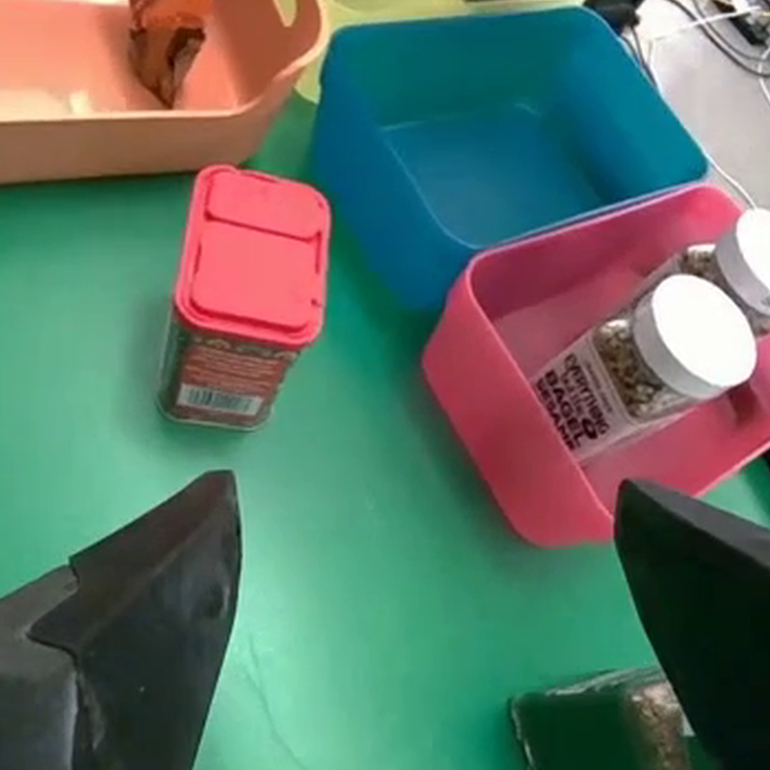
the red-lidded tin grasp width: 4.7 cm
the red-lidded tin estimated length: 9.7 cm
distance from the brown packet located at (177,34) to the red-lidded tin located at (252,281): 15.8 cm
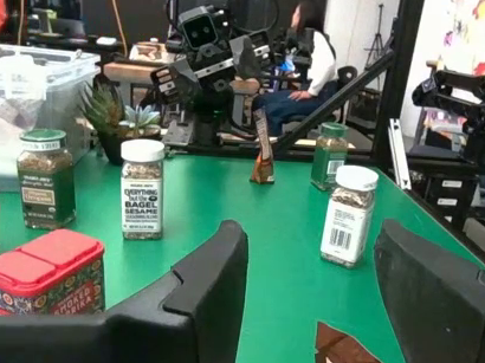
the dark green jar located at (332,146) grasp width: 5.3 cm
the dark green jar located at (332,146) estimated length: 11.5 cm
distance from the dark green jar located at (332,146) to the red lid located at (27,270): 48.9 cm
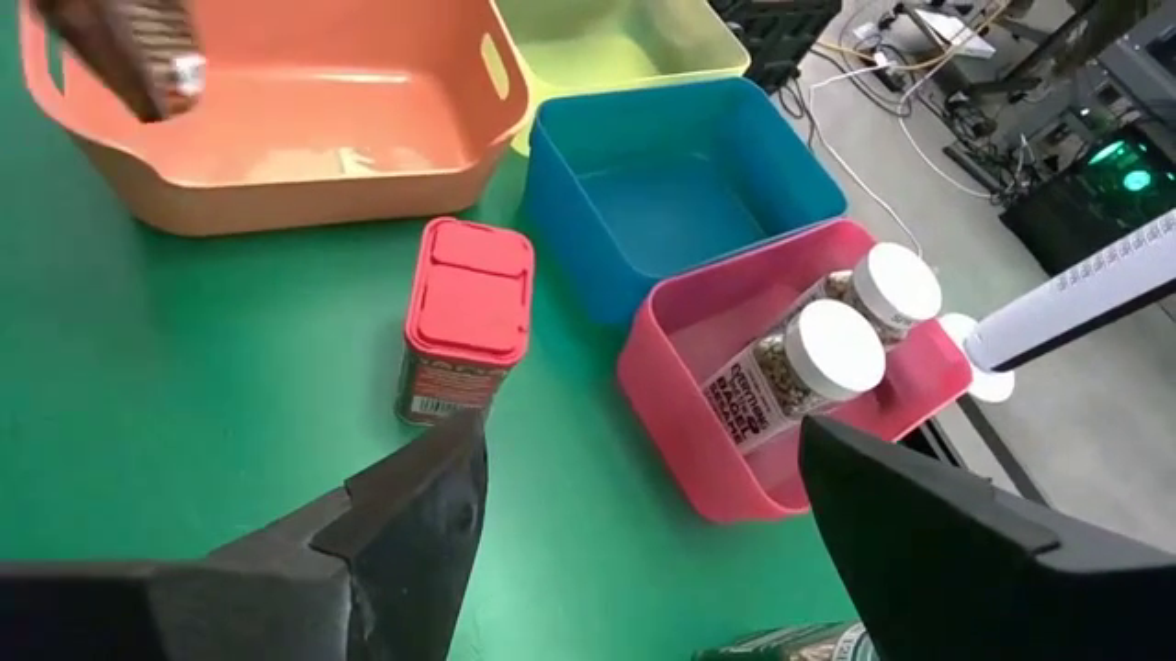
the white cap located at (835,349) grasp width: 4.3 cm
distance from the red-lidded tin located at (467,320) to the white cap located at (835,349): 15.6 cm
